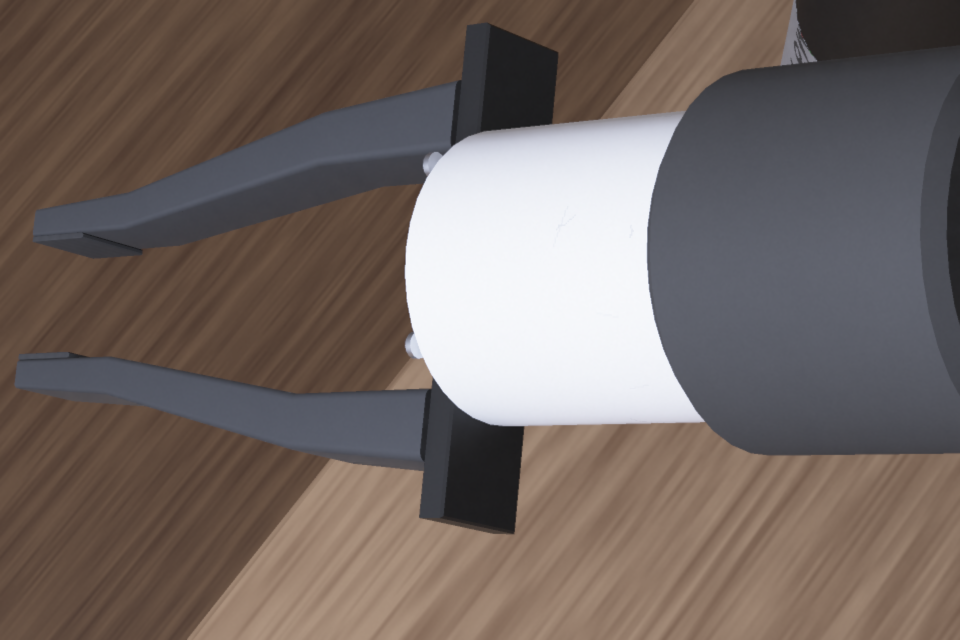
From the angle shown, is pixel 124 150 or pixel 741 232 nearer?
pixel 741 232

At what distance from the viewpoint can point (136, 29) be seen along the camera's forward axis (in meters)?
1.631

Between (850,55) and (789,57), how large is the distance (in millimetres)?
44

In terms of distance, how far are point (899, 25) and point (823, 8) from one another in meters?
0.023

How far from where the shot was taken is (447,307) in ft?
1.781

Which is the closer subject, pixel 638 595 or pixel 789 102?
pixel 789 102

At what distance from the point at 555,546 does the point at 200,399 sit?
266 mm

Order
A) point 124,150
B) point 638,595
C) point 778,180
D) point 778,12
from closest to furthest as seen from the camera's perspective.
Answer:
point 778,180, point 638,595, point 778,12, point 124,150

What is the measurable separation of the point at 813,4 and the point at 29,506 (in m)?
0.842

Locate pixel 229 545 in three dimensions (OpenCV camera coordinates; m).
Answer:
(-0.127, 0.114, 1.519)

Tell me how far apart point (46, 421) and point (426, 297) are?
1.023 m

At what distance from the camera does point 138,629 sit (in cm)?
150.2

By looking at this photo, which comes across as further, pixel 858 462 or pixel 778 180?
pixel 858 462

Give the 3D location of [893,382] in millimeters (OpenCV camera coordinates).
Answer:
(67, 10, 483)

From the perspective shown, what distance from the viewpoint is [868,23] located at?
751 millimetres

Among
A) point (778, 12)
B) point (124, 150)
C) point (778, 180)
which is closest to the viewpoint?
point (778, 180)

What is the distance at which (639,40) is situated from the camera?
1.629m

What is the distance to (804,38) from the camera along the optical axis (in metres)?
0.784

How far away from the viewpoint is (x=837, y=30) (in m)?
0.760

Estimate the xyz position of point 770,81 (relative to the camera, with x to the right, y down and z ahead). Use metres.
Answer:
(0.049, -0.041, 0.510)

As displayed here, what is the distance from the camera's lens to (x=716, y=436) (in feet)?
2.838

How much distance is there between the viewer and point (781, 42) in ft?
2.999

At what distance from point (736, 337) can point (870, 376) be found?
25 mm
